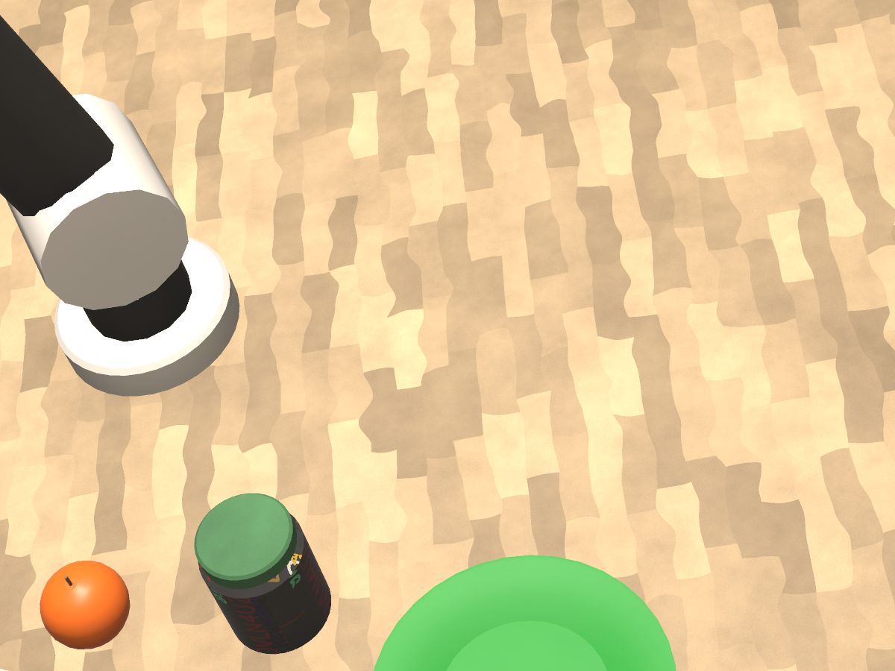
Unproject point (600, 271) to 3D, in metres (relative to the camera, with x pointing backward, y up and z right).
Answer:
(-1.359, 0.049, 0.119)

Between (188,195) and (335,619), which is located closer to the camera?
(335,619)

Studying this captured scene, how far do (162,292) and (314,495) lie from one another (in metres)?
0.200

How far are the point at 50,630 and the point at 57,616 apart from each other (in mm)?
15

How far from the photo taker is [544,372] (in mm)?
1309

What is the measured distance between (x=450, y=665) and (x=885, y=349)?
1.277ft

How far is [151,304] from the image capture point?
1.335 meters

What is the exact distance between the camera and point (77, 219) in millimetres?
1223

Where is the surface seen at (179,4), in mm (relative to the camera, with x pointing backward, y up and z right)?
(-1658, 312, -253)

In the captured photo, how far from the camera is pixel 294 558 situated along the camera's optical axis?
114.6 cm

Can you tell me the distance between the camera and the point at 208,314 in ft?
4.463

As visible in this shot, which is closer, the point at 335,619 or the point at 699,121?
the point at 335,619

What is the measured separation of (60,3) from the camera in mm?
1693

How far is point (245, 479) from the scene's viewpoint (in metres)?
1.300

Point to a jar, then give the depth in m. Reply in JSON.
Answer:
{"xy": [262, 573], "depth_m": 1.126}

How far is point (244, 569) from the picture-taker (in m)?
1.127

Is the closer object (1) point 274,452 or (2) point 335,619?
(2) point 335,619

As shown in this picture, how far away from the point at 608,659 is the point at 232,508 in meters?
0.265
